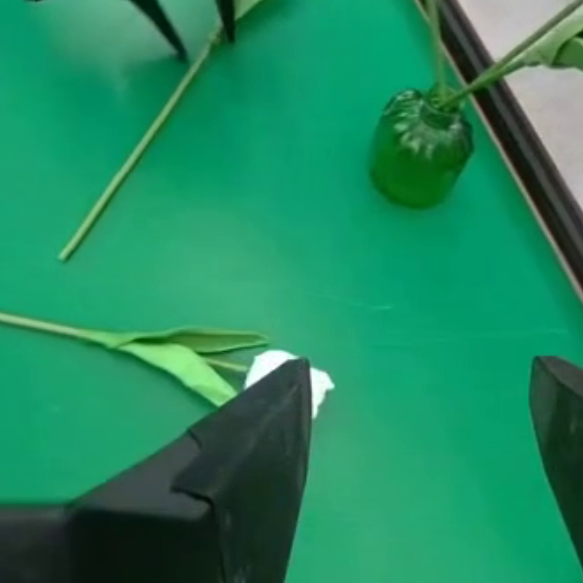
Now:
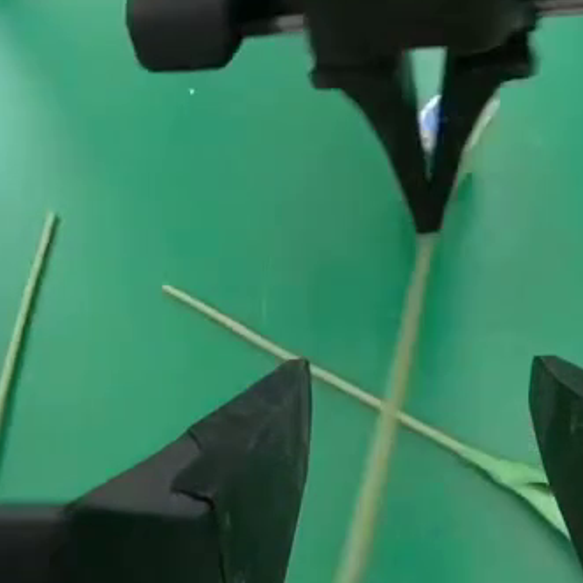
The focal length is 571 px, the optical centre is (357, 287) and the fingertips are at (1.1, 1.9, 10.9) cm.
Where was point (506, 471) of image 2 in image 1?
[113, 338]
